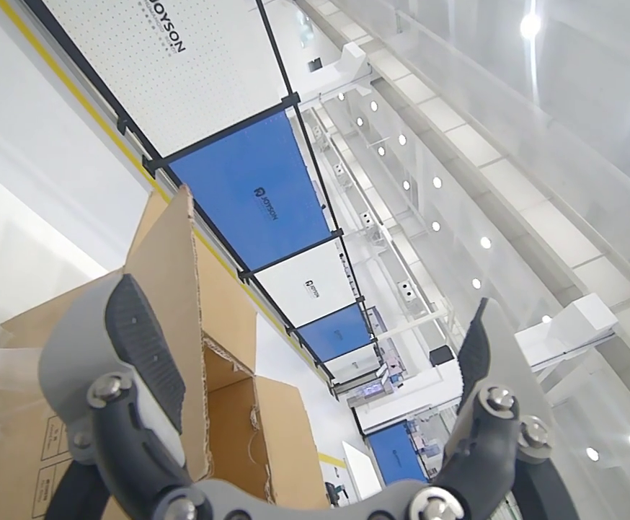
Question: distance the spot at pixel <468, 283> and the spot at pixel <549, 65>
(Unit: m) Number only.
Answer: 3.851

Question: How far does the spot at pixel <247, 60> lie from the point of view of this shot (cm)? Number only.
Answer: 221.0

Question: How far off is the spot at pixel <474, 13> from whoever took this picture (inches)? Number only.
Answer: 204.6

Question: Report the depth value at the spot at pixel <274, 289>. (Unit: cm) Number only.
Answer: 397.7

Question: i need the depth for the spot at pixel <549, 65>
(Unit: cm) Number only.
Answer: 452.1

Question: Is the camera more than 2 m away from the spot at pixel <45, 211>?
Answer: No

